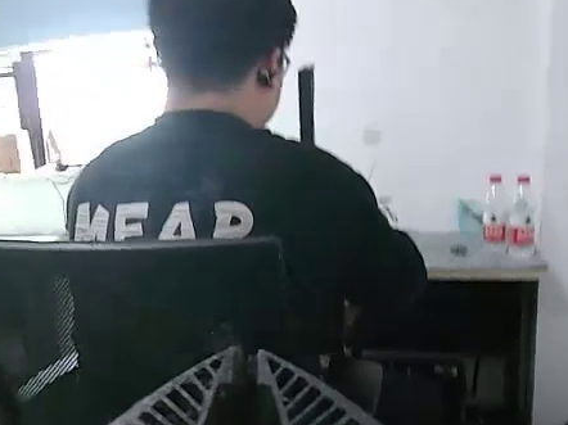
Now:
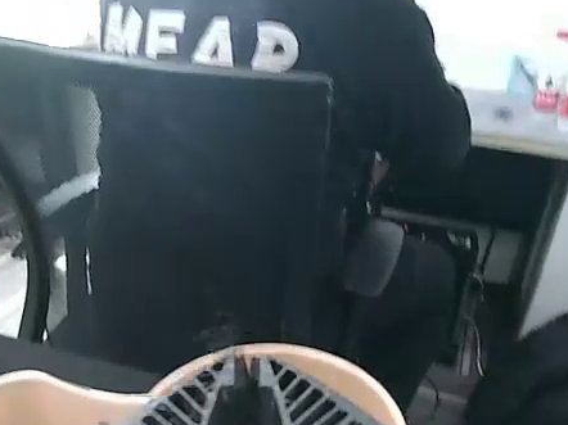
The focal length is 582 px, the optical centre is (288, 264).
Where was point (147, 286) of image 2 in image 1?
out of view
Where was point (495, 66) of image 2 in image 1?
[441, 207]
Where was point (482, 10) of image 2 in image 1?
[418, 163]
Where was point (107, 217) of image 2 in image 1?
[85, 394]
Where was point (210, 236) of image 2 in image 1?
hidden
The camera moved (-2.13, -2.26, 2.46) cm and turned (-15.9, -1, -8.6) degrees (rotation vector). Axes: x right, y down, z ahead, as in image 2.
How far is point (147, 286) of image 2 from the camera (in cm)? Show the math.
Same point in image 1: out of view, so can't triangulate
Estimated depth ≈ 68.2 cm
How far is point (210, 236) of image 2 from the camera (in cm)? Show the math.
Same point in image 1: hidden, so can't triangulate
Estimated depth ≈ 63.1 cm
